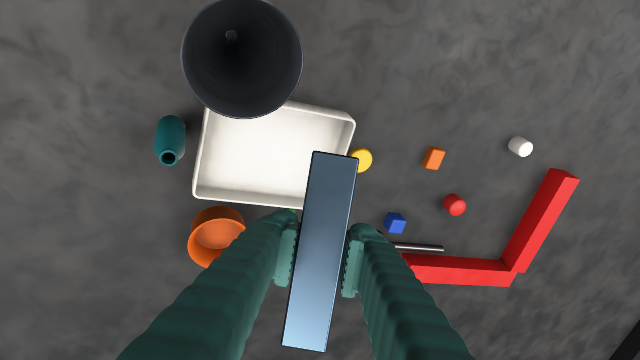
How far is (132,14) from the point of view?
0.382 metres

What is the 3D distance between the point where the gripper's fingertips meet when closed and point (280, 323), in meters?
0.363

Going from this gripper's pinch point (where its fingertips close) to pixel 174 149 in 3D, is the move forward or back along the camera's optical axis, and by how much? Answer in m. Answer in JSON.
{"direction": "forward", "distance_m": 0.081}

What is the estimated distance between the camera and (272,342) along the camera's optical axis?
63.3 centimetres

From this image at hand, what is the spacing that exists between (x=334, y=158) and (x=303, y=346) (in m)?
0.134

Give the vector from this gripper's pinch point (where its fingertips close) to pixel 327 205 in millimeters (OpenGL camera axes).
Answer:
(6, 33, 11)

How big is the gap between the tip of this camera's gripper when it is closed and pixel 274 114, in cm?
20.9

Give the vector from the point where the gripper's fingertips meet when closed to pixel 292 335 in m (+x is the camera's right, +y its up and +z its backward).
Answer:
(-0.019, -0.058, 0.005)

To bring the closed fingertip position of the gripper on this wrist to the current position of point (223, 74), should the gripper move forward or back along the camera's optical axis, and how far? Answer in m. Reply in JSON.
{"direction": "forward", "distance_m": 0.059}

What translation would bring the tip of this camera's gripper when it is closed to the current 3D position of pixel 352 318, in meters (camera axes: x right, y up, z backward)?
(0.051, -0.166, -0.357)

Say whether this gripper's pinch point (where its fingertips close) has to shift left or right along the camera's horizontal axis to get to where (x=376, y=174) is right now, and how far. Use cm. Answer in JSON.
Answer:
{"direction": "right", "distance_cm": 7.3}

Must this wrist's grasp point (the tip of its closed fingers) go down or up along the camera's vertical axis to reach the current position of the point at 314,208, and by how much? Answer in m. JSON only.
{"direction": "up", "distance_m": 0.031}

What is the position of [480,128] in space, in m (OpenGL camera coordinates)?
(0.210, 0.067, -0.548)

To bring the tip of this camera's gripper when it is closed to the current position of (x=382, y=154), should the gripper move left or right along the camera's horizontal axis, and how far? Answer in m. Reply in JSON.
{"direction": "right", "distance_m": 0.079}

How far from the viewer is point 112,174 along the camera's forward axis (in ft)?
1.465

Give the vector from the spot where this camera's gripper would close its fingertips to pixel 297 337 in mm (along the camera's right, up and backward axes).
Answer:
(-15, -59, 5)

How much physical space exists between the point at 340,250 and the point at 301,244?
0.027m

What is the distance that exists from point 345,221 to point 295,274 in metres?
0.051

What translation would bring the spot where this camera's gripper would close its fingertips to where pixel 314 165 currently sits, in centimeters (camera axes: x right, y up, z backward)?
(-0.3, 6.1, 1.3)

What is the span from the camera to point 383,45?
0.460m
